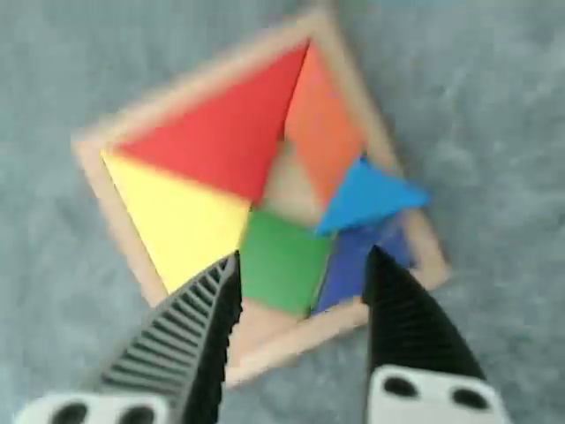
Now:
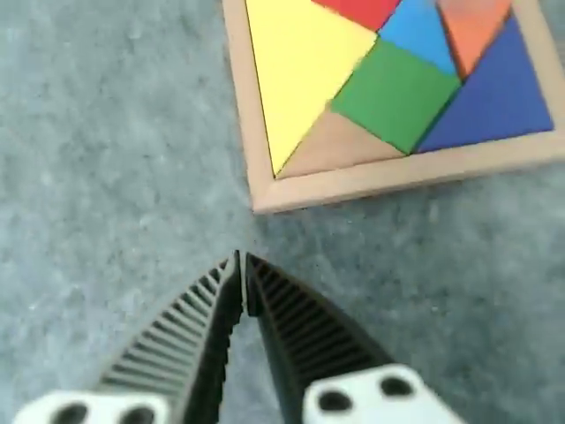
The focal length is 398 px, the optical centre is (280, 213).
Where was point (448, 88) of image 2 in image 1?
[326, 245]
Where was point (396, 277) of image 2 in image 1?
[326, 406]
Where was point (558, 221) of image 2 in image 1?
hidden
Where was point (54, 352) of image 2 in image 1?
out of view
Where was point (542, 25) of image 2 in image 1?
[394, 161]
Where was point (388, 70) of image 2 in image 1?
[271, 240]
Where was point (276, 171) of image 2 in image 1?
hidden
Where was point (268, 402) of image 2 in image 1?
out of view
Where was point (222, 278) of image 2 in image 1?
on the gripper
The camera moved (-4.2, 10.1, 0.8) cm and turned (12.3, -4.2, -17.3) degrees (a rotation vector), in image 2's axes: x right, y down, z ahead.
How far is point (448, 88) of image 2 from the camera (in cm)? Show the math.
Match in image 1: (326, 245)
Lens distortion: small
Corrected for the turn = (326, 245) rotated by (-12.3, 4.2, 17.3) degrees = (333, 351)
Parallax in y = 351 - 88 = 263 px
Pixels from centre = 351 - 213 = 138 px
Depth = (focal length * move down - pixels from centre * move ahead) / parallax = (398 * 10.1 - 138 * 0.8) / 263 = (4019.8 - 110.4) / 263 = 3909.4 / 263 = 14.9 cm
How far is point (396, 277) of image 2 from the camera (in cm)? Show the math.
Match in image 1: (326, 406)
Lens distortion: small
Corrected for the turn = (326, 406) rotated by (-12.3, 4.2, 17.3) degrees = (281, 537)
Parallax in y = 537 - 277 = 260 px
Pixels from centre = 537 - 213 = 324 px
Depth = (focal length * move down - pixels from centre * move ahead) / parallax = (398 * 10.1 - 324 * 0.8) / 260 = (4019.8 - 259.2) / 260 = 3760.6 / 260 = 14.5 cm
